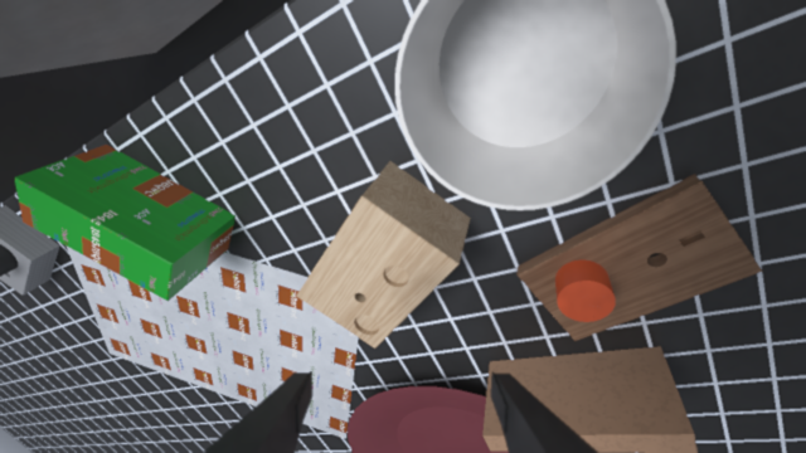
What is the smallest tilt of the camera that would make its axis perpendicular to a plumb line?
56°
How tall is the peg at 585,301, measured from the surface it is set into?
2 cm
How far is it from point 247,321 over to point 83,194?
16 cm
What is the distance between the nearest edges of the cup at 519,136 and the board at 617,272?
6 cm
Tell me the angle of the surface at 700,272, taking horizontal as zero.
0°
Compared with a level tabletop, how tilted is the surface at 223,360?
0°
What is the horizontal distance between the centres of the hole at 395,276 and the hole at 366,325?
5 cm
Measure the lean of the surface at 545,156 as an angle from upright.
5°
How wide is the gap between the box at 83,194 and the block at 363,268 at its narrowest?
8 cm
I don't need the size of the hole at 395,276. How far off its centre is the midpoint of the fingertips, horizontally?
3 cm
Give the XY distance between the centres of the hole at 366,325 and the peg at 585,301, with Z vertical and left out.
13 cm
